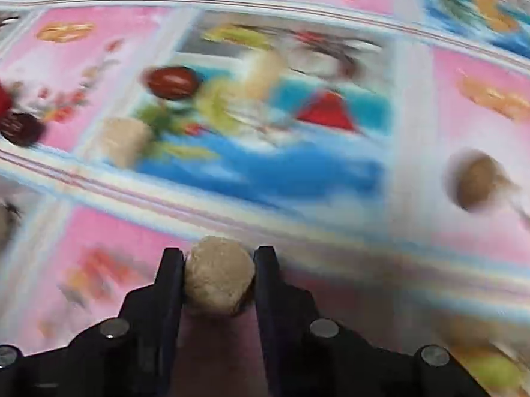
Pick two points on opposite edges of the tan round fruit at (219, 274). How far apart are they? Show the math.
Actual size: about 2.6 cm
Edges: (215, 317), (223, 238)
Apparent size = sqrt((223 - 215)^2 + (317 - 238)^2) = 79 px
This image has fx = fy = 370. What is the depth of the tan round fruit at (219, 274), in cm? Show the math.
Depth = focal length * actual size / apparent size = 370 * 2.6 / 79 = 12.2 cm
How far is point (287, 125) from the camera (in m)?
0.158
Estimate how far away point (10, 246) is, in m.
0.141
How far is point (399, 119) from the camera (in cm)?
15.2
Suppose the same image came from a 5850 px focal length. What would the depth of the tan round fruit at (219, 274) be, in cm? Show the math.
Depth = focal length * actual size / apparent size = 5850 * 2.6 / 79 = 192.5 cm
